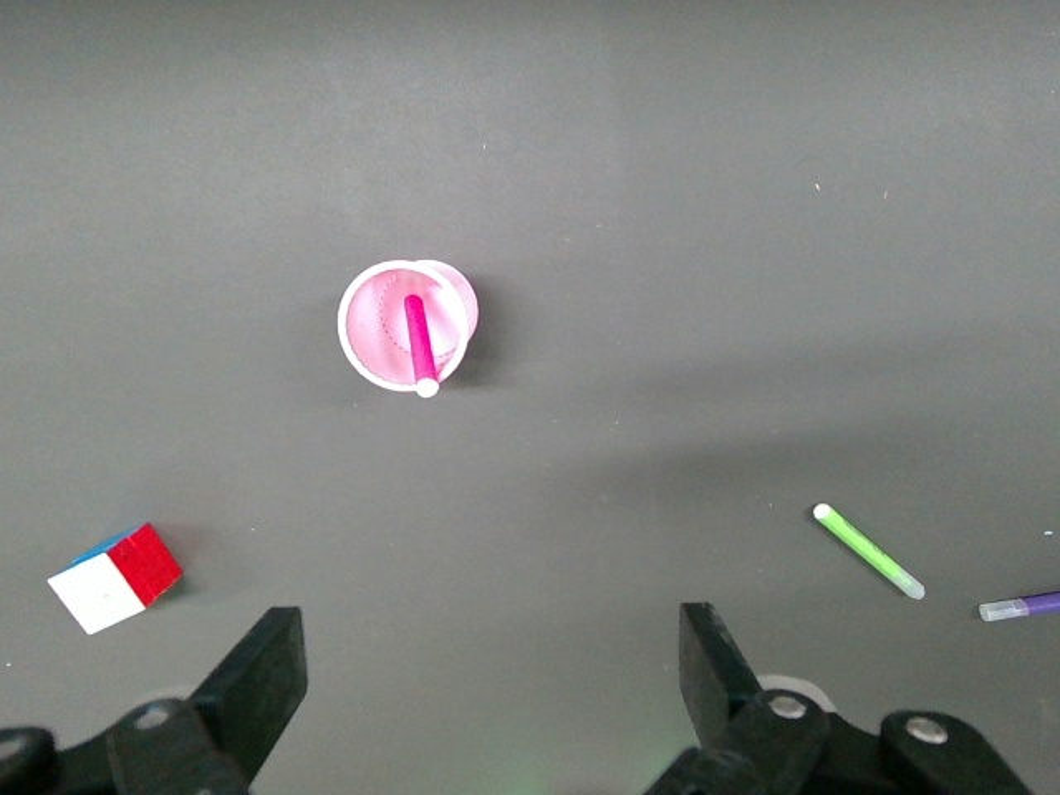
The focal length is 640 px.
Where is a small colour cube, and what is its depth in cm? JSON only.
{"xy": [111, 583], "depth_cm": 53.7}
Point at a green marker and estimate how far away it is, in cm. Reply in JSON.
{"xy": [825, 514], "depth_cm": 56.2}
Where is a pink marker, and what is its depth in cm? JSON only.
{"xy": [424, 371], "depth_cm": 43.5}
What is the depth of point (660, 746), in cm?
64.0
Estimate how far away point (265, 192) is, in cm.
51.0
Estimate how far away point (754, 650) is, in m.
0.609
